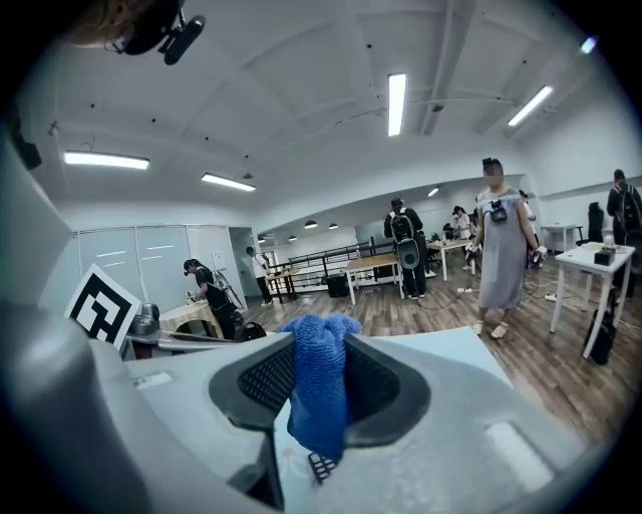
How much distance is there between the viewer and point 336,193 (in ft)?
11.571

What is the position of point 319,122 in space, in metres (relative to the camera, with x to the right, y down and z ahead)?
(-0.081, -2.644, 2.363)

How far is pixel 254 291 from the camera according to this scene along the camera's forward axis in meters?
4.417

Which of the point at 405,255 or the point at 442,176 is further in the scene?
the point at 442,176

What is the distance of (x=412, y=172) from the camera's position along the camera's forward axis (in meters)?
2.897

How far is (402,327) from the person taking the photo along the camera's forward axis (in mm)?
1665

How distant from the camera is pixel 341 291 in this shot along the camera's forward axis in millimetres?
3269

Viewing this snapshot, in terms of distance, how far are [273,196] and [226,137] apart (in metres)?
2.085

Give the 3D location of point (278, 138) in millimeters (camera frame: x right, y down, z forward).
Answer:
(-927, -2476, 2551)

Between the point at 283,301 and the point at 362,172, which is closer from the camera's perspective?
the point at 362,172

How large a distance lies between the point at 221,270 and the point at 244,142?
2863 mm

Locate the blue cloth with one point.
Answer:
(319,397)

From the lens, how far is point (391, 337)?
0.579 meters

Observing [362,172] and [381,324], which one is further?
[362,172]

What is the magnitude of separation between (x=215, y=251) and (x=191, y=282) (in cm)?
92.3

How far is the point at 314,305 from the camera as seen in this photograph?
3.132 meters

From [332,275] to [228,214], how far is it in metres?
3.174

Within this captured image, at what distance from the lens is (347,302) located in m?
2.879
